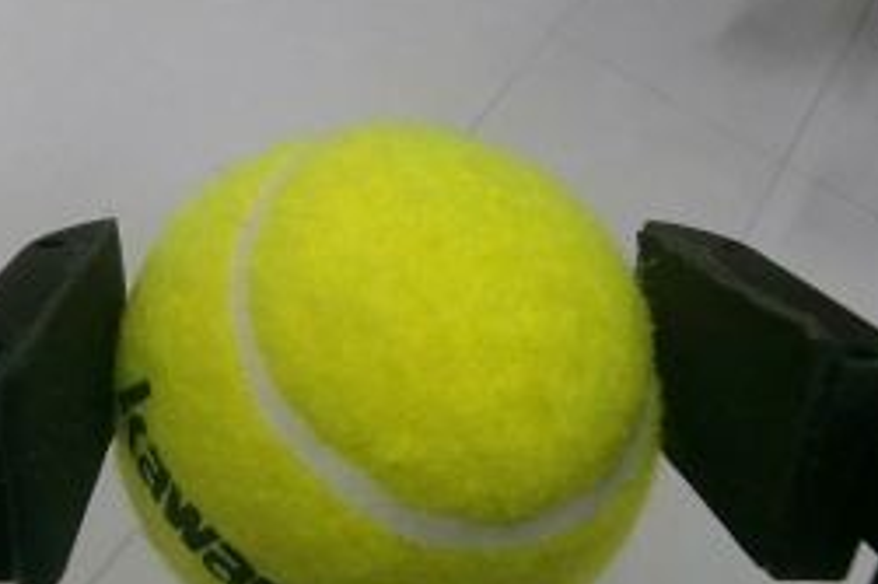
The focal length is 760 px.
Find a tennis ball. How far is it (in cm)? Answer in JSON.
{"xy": [386, 389], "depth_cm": 7.6}
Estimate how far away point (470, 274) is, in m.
0.082
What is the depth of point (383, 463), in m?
0.076
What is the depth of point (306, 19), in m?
0.268
